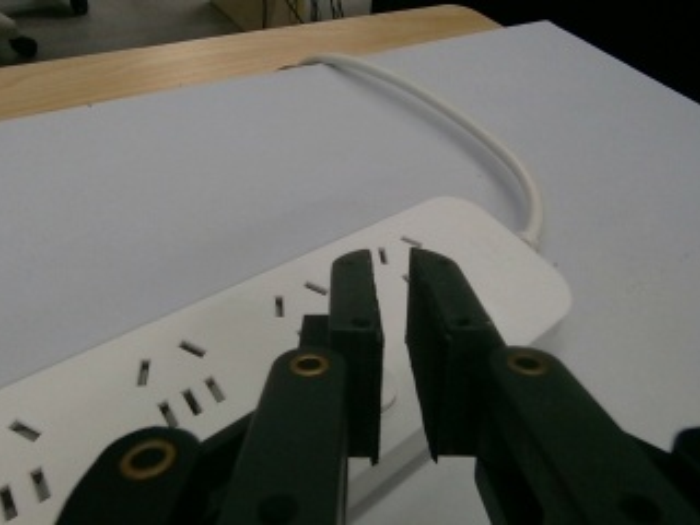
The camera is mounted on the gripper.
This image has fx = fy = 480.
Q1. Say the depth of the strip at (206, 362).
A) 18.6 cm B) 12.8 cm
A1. B

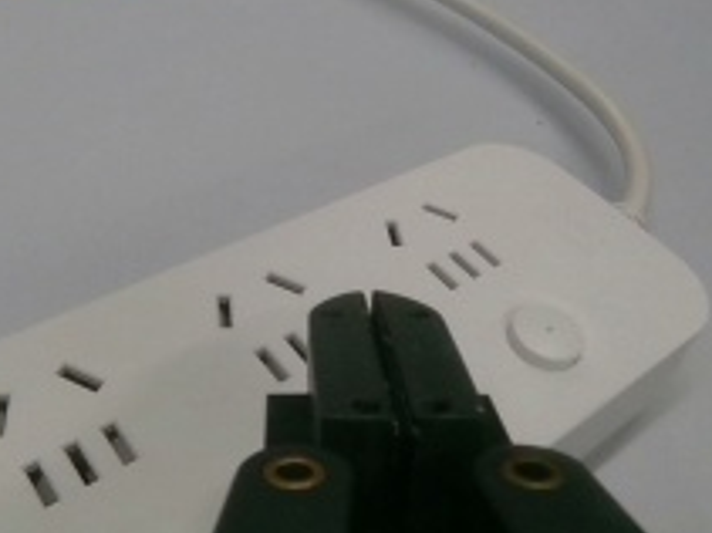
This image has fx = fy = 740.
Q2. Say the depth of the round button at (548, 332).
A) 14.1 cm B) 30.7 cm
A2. A

